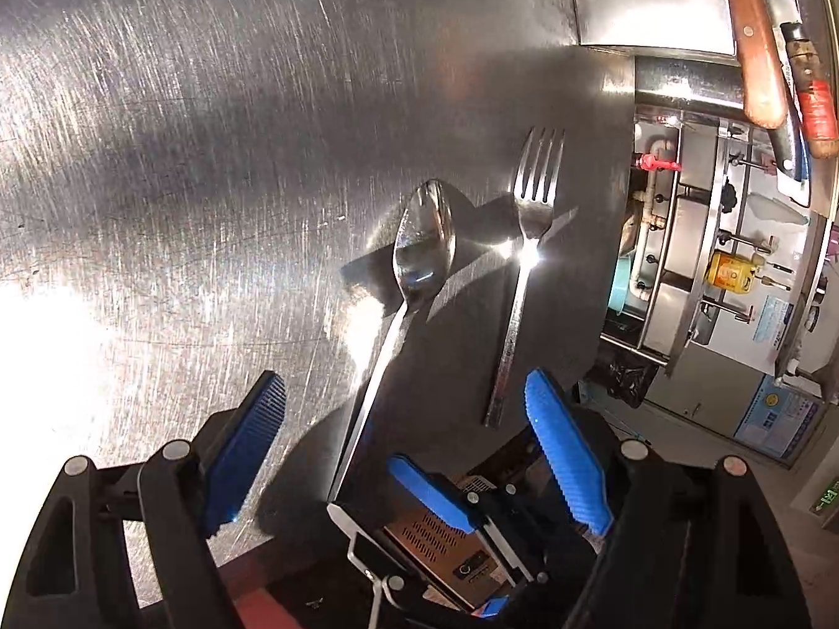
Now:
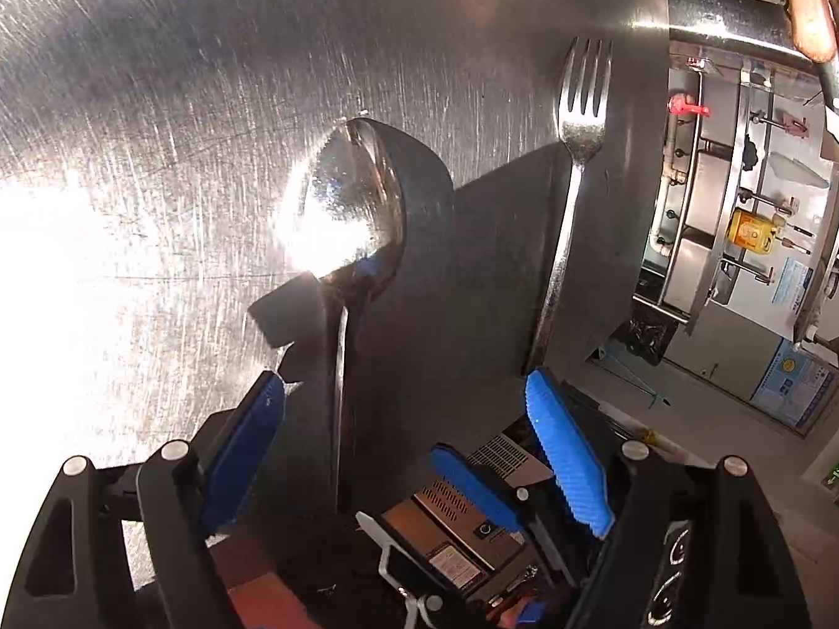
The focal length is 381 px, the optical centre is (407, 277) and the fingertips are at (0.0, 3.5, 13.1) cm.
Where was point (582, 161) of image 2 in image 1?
[533, 236]
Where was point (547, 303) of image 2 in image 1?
[503, 361]
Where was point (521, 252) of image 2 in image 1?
[482, 315]
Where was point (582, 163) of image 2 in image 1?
[535, 237]
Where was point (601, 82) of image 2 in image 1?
[552, 169]
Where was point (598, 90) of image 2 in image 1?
[549, 177]
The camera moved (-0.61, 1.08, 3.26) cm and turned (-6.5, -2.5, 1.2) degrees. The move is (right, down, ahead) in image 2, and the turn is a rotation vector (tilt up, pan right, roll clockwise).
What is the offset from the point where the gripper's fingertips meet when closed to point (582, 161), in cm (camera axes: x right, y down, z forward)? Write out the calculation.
Same point in image 1: (533, 236)
Lens distortion: too large to triangulate
Depth ~ 16.6 cm
Right of the camera ~ 8.5 cm
Down from the camera ~ -5.7 cm
Offset = (right, down, depth) - fingertips = (8.5, -5.7, 16.6) - (0.0, 3.5, 13.1) = (8.5, -9.2, 3.5) cm
Would the fingertips close on that exact spot? no
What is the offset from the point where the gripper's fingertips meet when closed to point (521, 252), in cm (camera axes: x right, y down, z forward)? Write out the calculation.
Same point in image 1: (482, 315)
Lens distortion: too large to triangulate
Depth ~ 17.6 cm
Right of the camera = (x - centre x) * depth / focal length = (521 - 407) * 17.6 / 381 = 5.3 cm
Down from the camera = (y - centre y) * depth / focal length = (252 - 277) * 17.6 / 381 = -1.2 cm
Offset = (right, down, depth) - fingertips = (5.3, -1.2, 17.6) - (0.0, 3.5, 13.1) = (5.3, -4.7, 4.5) cm
Would the fingertips close on that exact spot? no
